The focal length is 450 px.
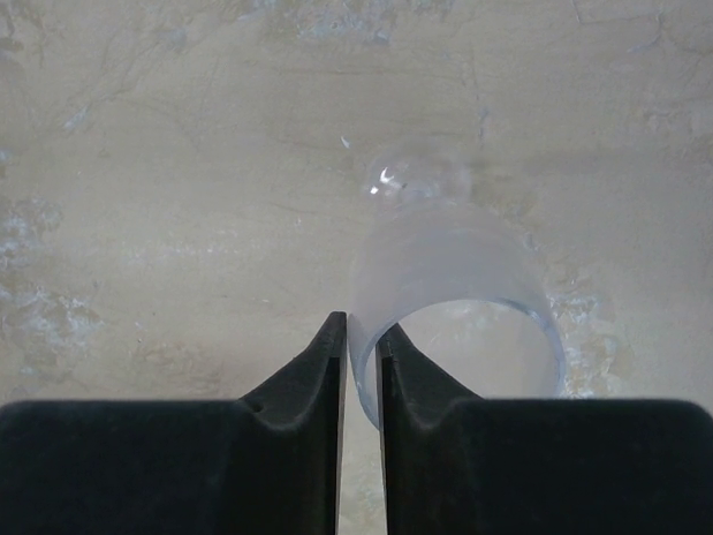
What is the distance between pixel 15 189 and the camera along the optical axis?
0.338m

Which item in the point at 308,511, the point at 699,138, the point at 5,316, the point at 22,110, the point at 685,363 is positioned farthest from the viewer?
the point at 5,316

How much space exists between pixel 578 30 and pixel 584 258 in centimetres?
14.1

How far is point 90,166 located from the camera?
327 millimetres

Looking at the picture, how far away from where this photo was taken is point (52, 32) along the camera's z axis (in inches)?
12.32

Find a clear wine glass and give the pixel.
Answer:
(449, 277)

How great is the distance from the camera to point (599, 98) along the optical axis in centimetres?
27.6

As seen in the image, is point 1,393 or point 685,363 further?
point 1,393

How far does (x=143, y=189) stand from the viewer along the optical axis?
0.325m

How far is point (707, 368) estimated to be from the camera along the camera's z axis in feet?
0.976

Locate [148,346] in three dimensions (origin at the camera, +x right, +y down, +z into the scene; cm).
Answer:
(-16.0, 6.1, 34.8)

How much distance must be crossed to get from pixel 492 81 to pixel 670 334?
0.206m

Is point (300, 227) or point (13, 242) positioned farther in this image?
point (13, 242)

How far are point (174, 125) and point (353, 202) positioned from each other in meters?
0.135

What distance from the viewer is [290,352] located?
0.334m

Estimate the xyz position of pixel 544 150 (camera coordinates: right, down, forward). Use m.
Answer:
(0.120, -0.075, 0.286)

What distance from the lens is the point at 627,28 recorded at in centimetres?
26.8

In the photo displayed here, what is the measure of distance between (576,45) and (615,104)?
4.3 centimetres
